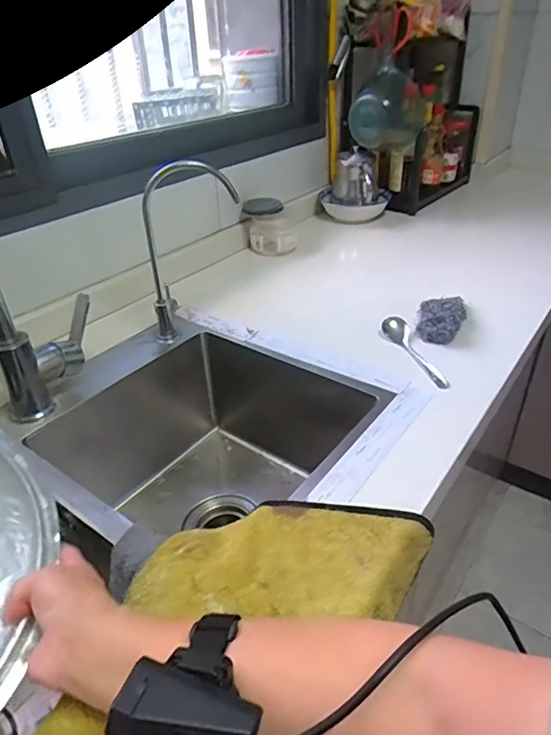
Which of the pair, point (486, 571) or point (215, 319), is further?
point (486, 571)

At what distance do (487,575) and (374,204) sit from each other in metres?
0.916

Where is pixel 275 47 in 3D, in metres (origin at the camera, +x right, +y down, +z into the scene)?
(0.002, -0.685, 1.080)

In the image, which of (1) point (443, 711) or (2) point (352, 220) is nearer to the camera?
(1) point (443, 711)

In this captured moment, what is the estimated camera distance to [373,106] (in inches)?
41.54

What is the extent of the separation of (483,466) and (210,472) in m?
0.964

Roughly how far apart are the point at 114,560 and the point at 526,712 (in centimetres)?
35.8

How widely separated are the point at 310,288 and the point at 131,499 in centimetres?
69.8

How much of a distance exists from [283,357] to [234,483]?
9.07 inches

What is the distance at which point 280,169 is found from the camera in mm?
1151

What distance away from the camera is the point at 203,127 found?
1037 millimetres

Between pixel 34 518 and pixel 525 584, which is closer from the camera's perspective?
pixel 34 518

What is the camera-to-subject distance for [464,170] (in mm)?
1393

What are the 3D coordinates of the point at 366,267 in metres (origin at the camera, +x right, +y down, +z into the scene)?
(0.225, -0.246, 1.239)

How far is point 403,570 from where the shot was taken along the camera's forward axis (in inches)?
18.68

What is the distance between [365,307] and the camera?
1277 mm

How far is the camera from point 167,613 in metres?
0.383

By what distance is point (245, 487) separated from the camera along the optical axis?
804 mm

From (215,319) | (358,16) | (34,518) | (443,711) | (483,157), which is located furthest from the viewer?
(483,157)

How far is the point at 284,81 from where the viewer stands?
110.6 cm

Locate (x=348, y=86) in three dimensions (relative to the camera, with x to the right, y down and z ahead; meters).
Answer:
(0.169, -0.648, 1.159)

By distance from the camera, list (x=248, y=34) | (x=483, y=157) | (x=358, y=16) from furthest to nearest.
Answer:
(x=483, y=157) → (x=248, y=34) → (x=358, y=16)

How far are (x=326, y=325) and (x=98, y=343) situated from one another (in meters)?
0.652
